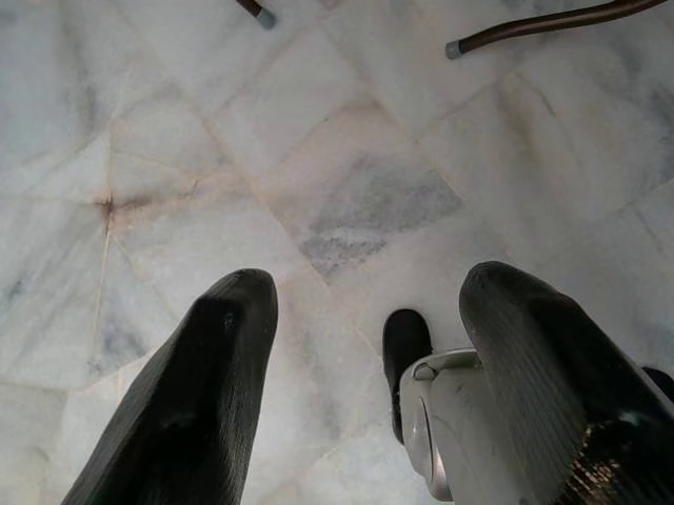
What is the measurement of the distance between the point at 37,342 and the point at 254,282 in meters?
0.820

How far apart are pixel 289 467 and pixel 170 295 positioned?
0.333 m

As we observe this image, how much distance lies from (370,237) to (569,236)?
1.011 ft

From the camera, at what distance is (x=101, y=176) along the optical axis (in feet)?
2.474

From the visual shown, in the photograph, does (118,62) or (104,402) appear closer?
(104,402)

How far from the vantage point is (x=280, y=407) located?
26.36 inches

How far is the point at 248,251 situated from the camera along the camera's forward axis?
705 millimetres

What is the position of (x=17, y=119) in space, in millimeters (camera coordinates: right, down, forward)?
(-612, -253, 803)

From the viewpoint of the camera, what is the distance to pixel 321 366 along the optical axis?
2.200 ft

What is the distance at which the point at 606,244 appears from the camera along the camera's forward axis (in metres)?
0.660

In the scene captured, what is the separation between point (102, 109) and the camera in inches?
30.66

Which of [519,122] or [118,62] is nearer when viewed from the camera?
[519,122]

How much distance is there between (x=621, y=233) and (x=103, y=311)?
0.843 m

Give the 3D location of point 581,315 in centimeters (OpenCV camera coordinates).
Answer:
(4.0, 1.0, 7.2)

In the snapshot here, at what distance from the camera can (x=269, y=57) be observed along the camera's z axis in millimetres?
752

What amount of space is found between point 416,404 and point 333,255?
391 mm

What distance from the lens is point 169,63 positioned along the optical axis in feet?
2.547

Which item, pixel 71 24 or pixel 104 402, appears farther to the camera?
pixel 71 24

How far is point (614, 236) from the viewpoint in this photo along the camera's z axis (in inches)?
26.00

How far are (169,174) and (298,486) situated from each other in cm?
55.1

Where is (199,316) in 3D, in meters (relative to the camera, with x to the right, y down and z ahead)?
(-0.024, 0.010, 0.071)
